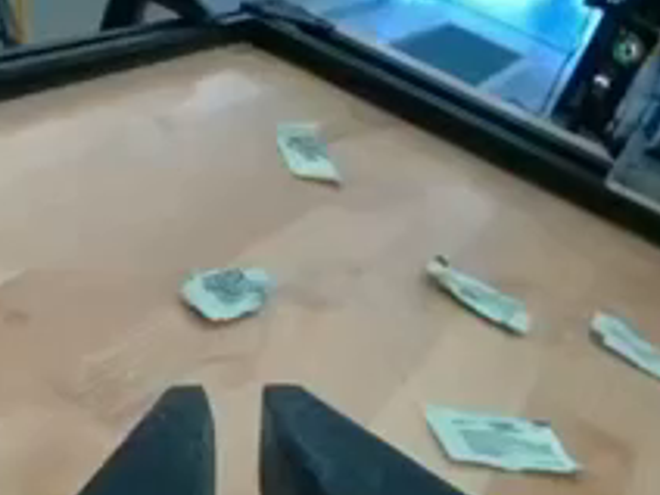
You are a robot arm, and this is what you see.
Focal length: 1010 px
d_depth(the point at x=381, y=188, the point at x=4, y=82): 3.9 in
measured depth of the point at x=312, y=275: 19.0 in
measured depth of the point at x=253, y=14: 30.8 in
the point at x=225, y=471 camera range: 13.2 in
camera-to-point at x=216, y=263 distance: 17.9 in
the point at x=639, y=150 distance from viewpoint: 32.3 in
